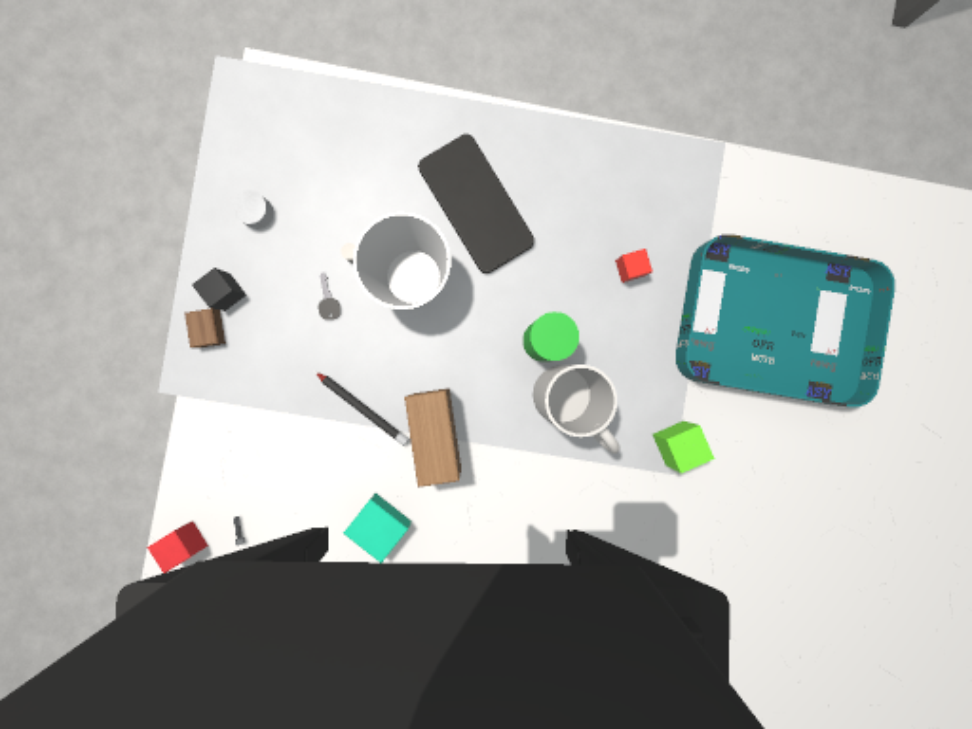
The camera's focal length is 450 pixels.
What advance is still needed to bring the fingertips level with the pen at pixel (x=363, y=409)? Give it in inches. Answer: Looks like 13.6 in.
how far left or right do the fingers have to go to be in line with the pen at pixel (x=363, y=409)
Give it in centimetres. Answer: It comes to 11.8 cm to the left.
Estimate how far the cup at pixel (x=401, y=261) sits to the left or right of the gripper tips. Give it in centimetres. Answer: Looks like 7.8 cm to the left.
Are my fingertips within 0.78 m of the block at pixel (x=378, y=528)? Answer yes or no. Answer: Yes.
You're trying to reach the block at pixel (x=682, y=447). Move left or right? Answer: Pretty sure it's right.
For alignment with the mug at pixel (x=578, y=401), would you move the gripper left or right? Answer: For the mug at pixel (x=578, y=401), it's right.
